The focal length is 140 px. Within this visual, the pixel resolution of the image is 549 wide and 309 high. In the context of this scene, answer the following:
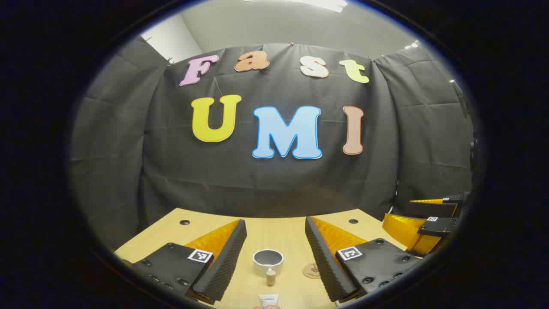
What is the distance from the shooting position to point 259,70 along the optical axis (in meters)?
0.555

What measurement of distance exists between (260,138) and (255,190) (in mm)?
258

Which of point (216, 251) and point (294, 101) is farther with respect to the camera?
point (294, 101)

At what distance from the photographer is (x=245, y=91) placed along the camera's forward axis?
1.842 ft

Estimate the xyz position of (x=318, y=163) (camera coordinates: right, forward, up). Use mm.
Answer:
(202, 596, -28)

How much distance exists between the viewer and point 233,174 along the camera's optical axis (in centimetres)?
58.4

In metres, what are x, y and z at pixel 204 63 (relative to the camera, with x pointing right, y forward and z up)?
(-0.404, 0.536, 0.619)

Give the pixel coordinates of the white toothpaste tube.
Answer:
(268,300)

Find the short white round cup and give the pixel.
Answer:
[268,262]

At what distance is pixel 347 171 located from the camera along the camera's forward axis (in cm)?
60.2

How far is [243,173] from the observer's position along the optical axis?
0.586 m

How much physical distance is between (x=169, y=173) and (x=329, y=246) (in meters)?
0.767

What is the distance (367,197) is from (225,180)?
0.750 m

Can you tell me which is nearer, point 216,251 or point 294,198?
point 216,251

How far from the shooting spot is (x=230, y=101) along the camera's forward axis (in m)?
0.560

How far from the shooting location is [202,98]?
0.555 meters

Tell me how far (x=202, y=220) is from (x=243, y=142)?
0.425 meters

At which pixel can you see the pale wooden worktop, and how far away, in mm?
(274, 232), 411 mm

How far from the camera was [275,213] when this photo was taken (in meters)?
0.589
